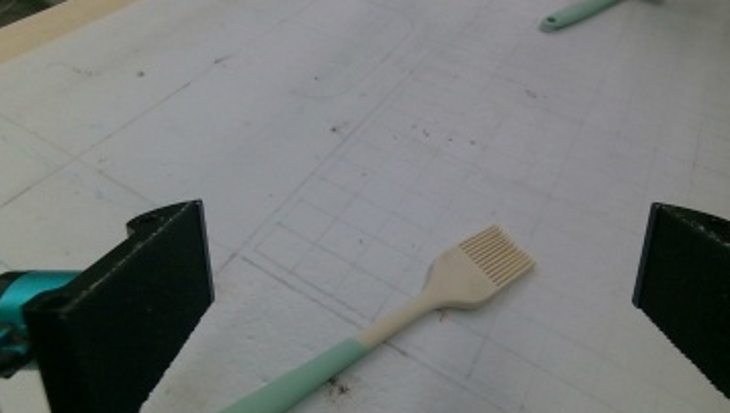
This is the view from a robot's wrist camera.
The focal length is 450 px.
Along the viewing direction, how far away is the pastry brush at (457, 283), in millimeters? Answer in a sentence.
The depth is 211 mm.
What's the distance to pixel (594, 369) from the camera position, in millimeters? Tell me briefly.
191 mm from the camera.
please estimate depth for pixel (66, 381)
Use millimeters. Tell me briefly.
Looks like 60 mm.
Say the depth of pixel (377, 364). Use millimeters. Tell me briefly.
Around 192 mm.
Depth to pixel (138, 144), please. Use millimeters. Tell me briefly.
About 276 mm from the camera.
So how far away from us is pixel (379, 252) in this picture, in millimeters? Tell me briefly.
Maybe 228 mm.
Measure the pastry brush at (457, 283) to pixel (25, 217), straight line. Use millimeters. Answer in a sentence.
It's about 227 mm.
